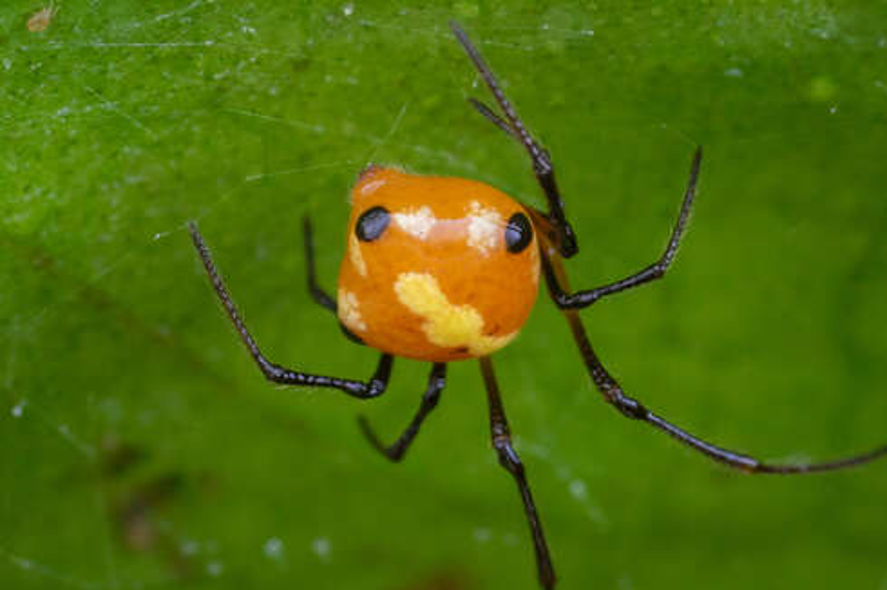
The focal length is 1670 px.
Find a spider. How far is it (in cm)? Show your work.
Location: (473, 299)
Edge pixels: (190, 228), (864, 462)
Span in pixels = sqrt((864 - 190)^2 + (462 - 228)^2) = 713 px
True span ≈ 1.4 cm
Distance from the camera = focal length * true span / span in pixels = 1670 * 1.4 / 713 = 3.3 cm
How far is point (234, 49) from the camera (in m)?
0.032
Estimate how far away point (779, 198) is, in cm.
3.6
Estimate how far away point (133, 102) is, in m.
0.032
